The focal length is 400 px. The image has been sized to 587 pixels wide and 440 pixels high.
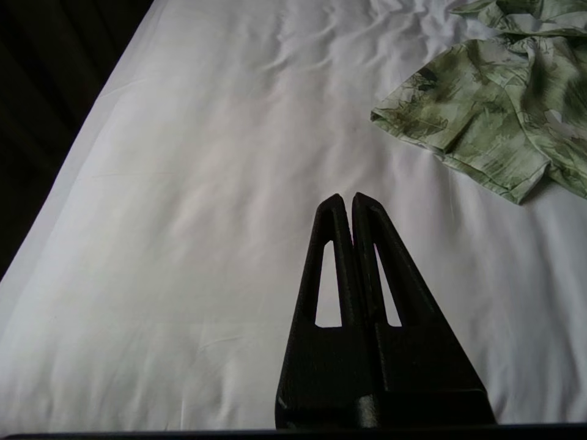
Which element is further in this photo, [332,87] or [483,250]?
[332,87]

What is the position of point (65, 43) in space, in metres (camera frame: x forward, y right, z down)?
(1.271, -0.712, -0.551)

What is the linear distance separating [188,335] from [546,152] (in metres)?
0.352

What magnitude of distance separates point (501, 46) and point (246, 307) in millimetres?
463

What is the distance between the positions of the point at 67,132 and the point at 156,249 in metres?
1.429

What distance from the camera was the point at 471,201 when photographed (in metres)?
0.355

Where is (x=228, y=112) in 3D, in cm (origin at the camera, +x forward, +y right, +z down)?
(44.1, -7.1, -11.8)

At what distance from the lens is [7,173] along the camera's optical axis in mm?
1205

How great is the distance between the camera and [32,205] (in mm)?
1301

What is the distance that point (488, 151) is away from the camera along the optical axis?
380mm

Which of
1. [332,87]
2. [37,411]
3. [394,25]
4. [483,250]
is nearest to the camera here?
[37,411]

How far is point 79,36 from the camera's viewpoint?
1.318m

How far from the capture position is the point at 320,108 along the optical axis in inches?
17.72

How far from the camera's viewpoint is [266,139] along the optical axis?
414 millimetres

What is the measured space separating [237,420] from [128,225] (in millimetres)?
190

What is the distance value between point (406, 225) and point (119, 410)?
25.7 centimetres

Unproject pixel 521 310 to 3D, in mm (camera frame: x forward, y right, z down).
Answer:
(292, 174, 69)

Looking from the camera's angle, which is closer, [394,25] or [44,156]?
[394,25]

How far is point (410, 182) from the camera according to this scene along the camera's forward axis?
1.231ft

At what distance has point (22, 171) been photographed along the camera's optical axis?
1264 mm

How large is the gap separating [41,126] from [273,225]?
4.394 feet

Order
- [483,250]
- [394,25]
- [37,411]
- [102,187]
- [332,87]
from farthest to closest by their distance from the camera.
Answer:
[394,25] > [332,87] > [102,187] > [483,250] > [37,411]
